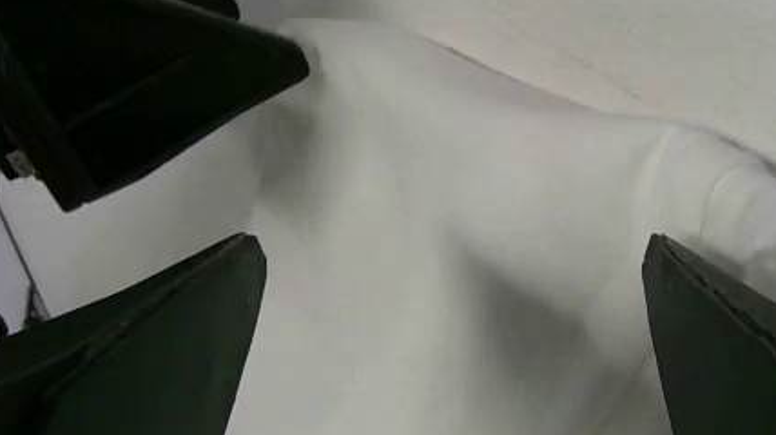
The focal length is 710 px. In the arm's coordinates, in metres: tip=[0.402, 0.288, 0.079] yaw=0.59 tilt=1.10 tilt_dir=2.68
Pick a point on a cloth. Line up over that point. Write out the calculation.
Cloth: pixel (448, 430)
Spot straight below the gripper: (581, 238)
Offset right in the picture ≈ -0.052 m
Offset up in the picture ≈ -0.064 m
Picture right, in the arm's axes = (cos(yaw), sin(yaw)) = (cos(0.59), sin(0.59)) = (0.831, 0.556)
Picture up, in the arm's axes = (-sin(yaw), cos(yaw)) = (-0.556, 0.831)
Move = offset right * picture right + offset up * picture up = -0.052 * (0.831, 0.556) + (-0.064) * (-0.556, 0.831) = (-0.008, -0.082) m
Target = tip + move = (0.402, 0.288) + (-0.008, -0.082) = (0.394, 0.206) m
Distance to move = sqrt((-0.008)^2 + (-0.082)^2) = 0.082 m
Lined up already (within 0.02 m)? 0.082 >= 0.02, so no
